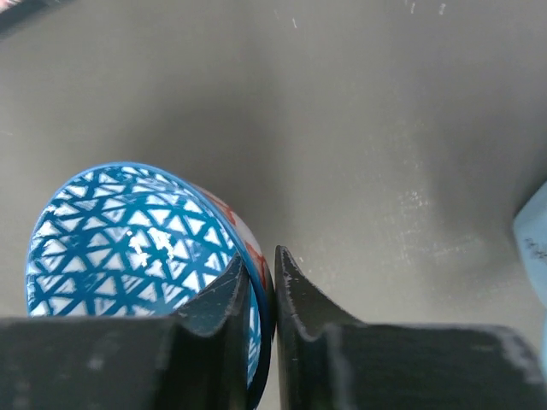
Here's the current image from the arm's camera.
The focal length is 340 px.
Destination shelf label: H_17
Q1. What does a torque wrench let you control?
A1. How tightly a fastener is turned

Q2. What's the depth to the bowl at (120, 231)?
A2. 16.4 centimetres

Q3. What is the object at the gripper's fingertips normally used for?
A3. Holding food

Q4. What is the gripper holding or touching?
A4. It is gripping the rim of a blue and white patterned bowl.

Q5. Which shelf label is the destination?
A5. The destination shelf label is H_17.

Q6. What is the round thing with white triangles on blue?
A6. A patterned bowl

